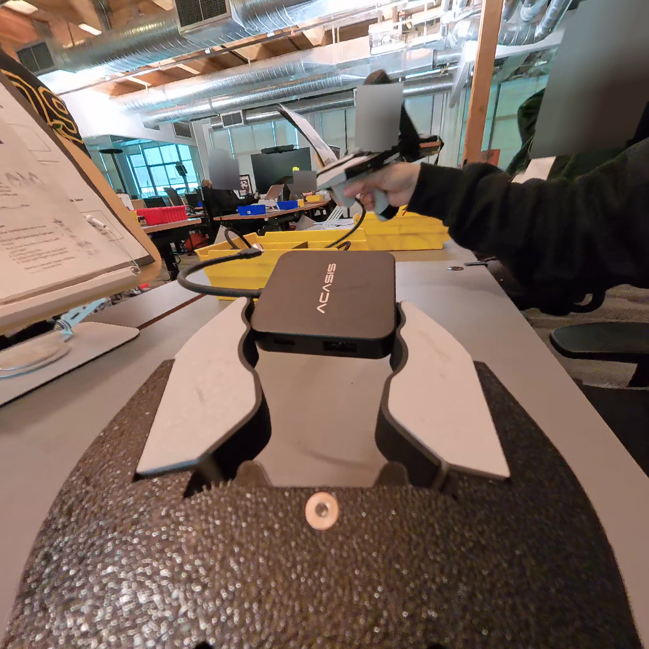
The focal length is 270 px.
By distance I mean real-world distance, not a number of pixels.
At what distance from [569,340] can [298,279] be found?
18.04 inches

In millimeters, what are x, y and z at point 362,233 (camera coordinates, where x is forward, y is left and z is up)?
(600, -84, 200)

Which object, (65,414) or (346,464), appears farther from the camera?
(65,414)

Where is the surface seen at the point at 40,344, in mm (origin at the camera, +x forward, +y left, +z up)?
(412, 430, -30)

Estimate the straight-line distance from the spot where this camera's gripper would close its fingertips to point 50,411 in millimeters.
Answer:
337

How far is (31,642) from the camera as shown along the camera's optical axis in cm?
3.9

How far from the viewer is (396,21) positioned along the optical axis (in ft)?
13.14

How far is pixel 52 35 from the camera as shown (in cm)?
392.8

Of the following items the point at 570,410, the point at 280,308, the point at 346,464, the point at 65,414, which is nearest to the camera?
the point at 280,308

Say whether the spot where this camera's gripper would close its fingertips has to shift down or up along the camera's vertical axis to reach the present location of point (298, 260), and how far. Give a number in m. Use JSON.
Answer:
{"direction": "up", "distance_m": 0.022}

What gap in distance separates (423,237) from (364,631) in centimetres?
89.6

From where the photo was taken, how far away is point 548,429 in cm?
21.7

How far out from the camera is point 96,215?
0.39m

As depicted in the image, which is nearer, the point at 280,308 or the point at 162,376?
the point at 162,376

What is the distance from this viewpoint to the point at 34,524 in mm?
182

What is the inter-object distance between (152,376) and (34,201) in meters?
0.42

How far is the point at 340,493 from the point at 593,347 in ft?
1.60

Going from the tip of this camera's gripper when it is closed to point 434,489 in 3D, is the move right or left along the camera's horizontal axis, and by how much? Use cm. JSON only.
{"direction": "right", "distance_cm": 2.6}

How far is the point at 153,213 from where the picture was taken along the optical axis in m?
2.00

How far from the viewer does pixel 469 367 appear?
86mm

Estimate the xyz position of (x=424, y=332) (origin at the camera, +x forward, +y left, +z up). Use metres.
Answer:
(0.102, -0.037, -0.003)

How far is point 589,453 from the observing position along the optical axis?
0.646 feet

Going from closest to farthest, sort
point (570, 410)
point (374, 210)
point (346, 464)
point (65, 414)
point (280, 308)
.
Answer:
point (280, 308) < point (346, 464) < point (570, 410) < point (65, 414) < point (374, 210)

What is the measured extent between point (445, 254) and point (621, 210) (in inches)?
16.75

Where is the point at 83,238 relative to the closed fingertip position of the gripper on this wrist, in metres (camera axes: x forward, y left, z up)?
(0.213, 0.315, 0.101)

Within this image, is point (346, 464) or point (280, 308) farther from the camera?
point (346, 464)

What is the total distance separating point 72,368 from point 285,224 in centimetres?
425.6
